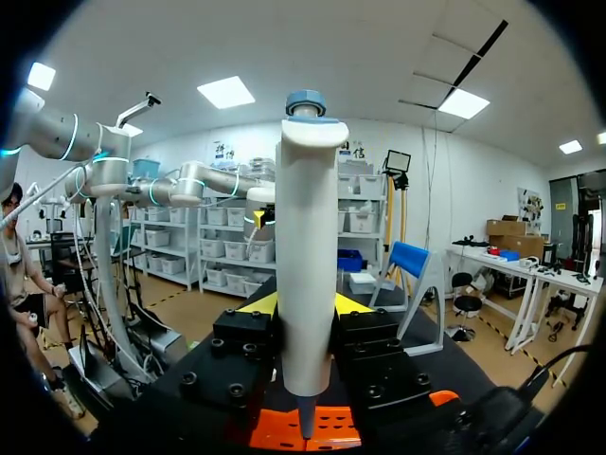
Q: Along the viewing direction, how far away is point <201, 286> in feet? Return JSON.
A: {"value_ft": 8.0}
Q: How much distance separates the camera from point <403, 340> in feet? Return JSON.
A: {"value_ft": 1.4}
Q: How far from the camera would you say point <274, 277> is in feet? Return JSON.
A: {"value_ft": 3.5}
Q: What is the distance between the camera and point <148, 260> in feet? Return JSON.
A: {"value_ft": 8.8}
Q: Can you tell how far point <252, 167> is from the camera in feet? Return JSON.
A: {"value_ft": 7.6}
